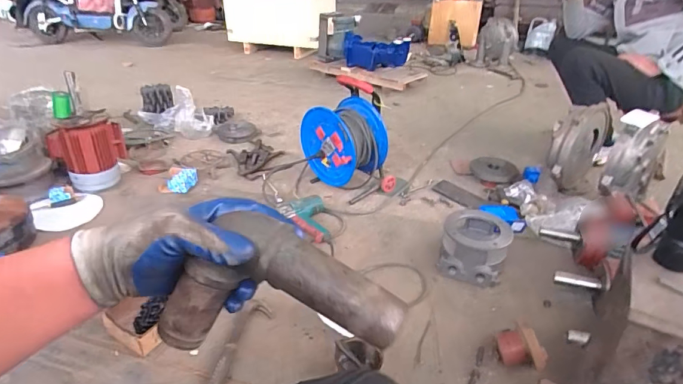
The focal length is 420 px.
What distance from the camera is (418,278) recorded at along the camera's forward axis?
3.984 ft

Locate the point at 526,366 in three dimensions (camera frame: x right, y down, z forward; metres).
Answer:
(0.426, 0.401, 0.973)

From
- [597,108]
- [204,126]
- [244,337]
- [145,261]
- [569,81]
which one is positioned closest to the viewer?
[145,261]

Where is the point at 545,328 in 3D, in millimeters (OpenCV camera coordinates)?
(528, 354, 1098)

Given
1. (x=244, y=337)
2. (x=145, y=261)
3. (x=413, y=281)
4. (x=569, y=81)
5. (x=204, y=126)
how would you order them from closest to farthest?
(x=145, y=261) < (x=244, y=337) < (x=413, y=281) < (x=569, y=81) < (x=204, y=126)

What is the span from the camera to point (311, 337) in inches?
41.14

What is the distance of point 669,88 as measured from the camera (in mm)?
1711

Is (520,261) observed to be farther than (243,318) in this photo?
Yes

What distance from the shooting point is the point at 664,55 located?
65.00 inches

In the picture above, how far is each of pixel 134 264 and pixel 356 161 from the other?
4.078 ft

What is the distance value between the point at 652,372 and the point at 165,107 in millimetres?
2115

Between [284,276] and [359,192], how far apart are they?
4.288 feet

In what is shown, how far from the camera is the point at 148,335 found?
0.95m

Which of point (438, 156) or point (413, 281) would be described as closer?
point (413, 281)

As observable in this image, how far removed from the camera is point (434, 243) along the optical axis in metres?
1.35

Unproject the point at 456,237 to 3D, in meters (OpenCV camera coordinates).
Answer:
(0.332, 0.133, 1.224)

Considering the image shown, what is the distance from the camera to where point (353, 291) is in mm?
347

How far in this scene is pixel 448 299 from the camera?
117.4cm

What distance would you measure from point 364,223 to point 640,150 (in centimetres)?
94.0

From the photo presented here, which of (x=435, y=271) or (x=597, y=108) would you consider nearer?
(x=435, y=271)

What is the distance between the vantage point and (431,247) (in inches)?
52.69

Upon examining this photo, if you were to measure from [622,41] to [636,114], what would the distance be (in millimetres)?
557

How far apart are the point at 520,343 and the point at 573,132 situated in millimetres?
837
